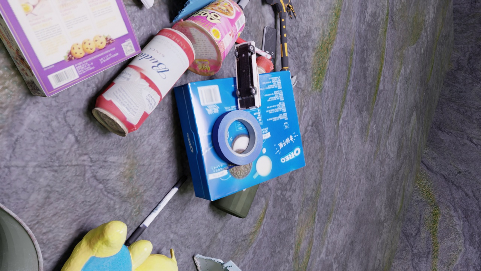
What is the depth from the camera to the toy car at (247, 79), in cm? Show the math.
Edges: (243, 42), (249, 108)
Physical size across the line of sight ≈ 11.3 cm
Apparent size = √((249 - 243)² + (108 - 42)²) = 66 px
Focal length ≈ 340 px
Distance from the camera = focal length · physical size / apparent size = 340 · 11.3 / 66 = 58.2 cm
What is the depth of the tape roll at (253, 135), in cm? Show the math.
Edges: (237, 109), (237, 165)
Physical size across the line of sight ≈ 9.3 cm
Apparent size = 165 - 109 = 56 px
Distance from the camera = focal length · physical size / apparent size = 340 · 9.3 / 56 = 56.5 cm
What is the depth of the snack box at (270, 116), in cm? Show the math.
Edges: (227, 77), (247, 188)
Physical size across the line of sight ≈ 20.7 cm
Apparent size = √((247 - 227)² + (188 - 77)²) = 113 px
Distance from the camera = focal length · physical size / apparent size = 340 · 20.7 / 113 = 62.3 cm
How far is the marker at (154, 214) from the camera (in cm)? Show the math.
Edges: (186, 176), (126, 245)
Physical size across the line of sight ≈ 15.6 cm
Apparent size = √((186 - 126)² + (245 - 176)²) = 91 px
Distance from the camera = focal length · physical size / apparent size = 340 · 15.6 / 91 = 58.3 cm
